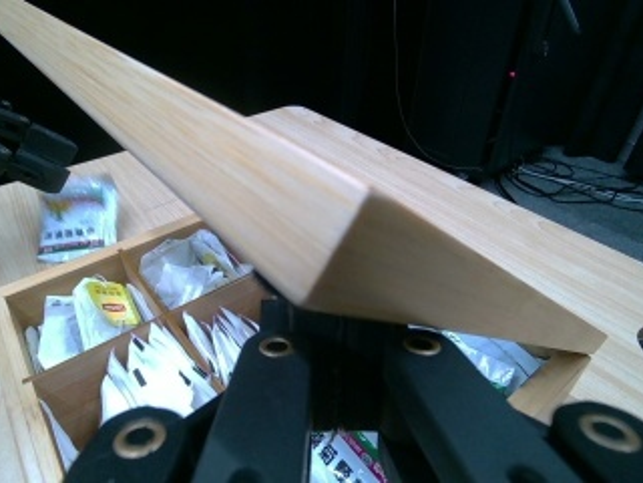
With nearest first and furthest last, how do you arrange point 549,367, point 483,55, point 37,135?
point 549,367 < point 37,135 < point 483,55

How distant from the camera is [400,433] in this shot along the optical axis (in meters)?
0.072

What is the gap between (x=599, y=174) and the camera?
2066 mm

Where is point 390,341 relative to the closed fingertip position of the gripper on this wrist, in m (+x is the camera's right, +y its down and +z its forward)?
(0.012, 0.010, -0.038)

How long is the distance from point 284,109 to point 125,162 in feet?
0.835

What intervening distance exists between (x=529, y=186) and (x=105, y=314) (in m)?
2.017

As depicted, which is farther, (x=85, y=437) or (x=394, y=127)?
(x=394, y=127)

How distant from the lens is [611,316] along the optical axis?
345 mm

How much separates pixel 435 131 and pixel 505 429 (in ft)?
6.436

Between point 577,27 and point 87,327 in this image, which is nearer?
point 87,327

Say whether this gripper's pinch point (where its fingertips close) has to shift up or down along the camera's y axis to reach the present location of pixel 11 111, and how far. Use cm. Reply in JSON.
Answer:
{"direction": "up", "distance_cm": 11.7}

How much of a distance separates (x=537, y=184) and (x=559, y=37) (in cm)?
58.0

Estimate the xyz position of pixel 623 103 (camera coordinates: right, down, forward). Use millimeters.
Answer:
(1334, -611, 2044)

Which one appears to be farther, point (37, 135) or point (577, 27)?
point (577, 27)

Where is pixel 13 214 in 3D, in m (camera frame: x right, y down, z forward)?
(-0.318, -0.028, 0.423)

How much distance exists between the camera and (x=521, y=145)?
77.21 inches

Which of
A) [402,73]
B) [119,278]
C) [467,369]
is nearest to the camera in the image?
[467,369]

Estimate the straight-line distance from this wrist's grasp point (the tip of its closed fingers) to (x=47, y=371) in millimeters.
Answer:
161

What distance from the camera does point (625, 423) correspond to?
58 mm

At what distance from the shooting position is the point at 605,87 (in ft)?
6.712

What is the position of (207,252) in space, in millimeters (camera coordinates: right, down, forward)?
(-75, 7, 284)

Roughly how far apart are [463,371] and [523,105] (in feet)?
6.451

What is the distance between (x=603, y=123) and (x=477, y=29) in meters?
0.930

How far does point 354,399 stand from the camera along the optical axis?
0.265 ft

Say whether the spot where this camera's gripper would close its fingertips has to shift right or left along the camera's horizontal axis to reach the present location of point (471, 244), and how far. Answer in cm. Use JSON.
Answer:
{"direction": "right", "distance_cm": 13.5}

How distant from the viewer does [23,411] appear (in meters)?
0.176

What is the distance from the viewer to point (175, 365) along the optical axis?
0.197 m
